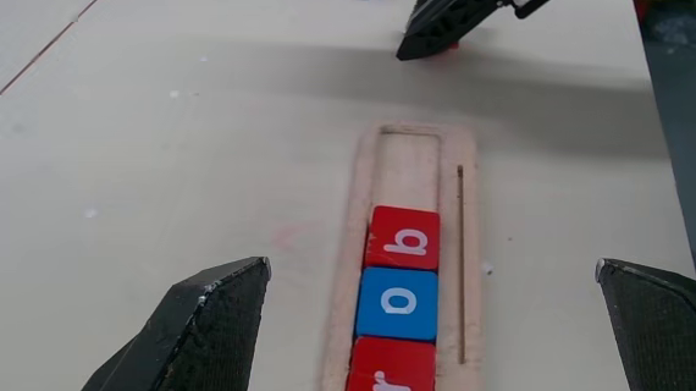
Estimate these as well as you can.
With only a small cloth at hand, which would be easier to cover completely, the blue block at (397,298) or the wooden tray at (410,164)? the blue block
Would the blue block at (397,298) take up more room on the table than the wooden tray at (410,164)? no
